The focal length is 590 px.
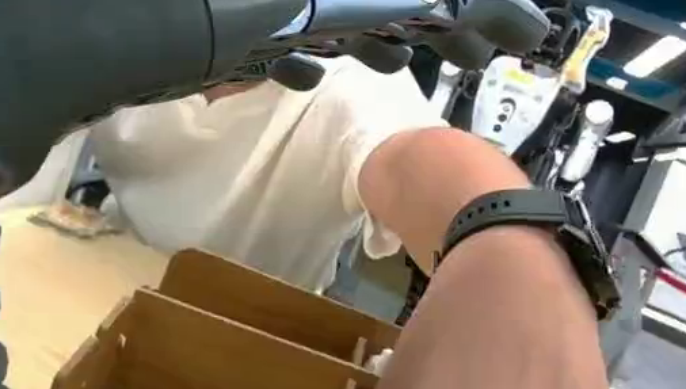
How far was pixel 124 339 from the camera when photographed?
255 mm

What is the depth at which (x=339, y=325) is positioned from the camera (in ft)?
0.879

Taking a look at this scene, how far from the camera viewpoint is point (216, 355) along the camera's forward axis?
24.7 cm

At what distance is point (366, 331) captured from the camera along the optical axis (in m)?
0.266

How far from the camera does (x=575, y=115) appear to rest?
194.5cm
